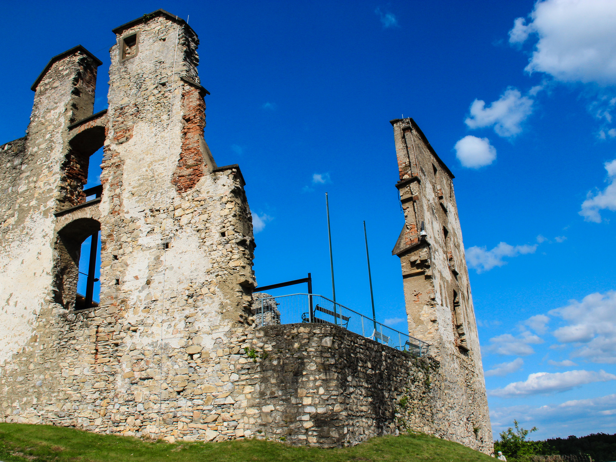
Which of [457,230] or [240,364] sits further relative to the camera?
[457,230]

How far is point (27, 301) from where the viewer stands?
12926 mm

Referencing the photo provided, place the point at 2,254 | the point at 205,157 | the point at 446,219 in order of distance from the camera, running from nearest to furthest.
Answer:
the point at 205,157
the point at 2,254
the point at 446,219

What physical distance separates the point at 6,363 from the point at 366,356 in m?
9.46

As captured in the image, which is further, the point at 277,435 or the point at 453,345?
the point at 453,345

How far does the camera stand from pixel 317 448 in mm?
8688

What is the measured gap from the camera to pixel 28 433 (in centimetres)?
1041

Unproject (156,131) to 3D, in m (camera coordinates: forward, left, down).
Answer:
(12.78, 4.04, -2.65)

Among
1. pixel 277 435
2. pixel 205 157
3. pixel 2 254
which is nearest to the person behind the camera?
pixel 277 435

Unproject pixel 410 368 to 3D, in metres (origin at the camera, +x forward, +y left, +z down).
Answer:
(12.82, -2.75, 3.69)

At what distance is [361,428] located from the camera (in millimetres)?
9636

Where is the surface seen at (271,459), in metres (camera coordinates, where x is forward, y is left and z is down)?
(8.32, 0.63, 3.97)

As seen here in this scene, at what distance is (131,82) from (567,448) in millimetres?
49414

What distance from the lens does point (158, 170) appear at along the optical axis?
12299 millimetres

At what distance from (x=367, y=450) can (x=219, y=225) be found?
566 centimetres

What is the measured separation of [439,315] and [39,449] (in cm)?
1118

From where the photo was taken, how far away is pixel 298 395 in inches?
360

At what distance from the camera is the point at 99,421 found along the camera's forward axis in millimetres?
10702

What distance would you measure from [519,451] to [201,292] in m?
15.5

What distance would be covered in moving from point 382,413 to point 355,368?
1.43 m

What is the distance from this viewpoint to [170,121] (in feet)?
41.7

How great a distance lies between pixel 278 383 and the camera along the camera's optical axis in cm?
933
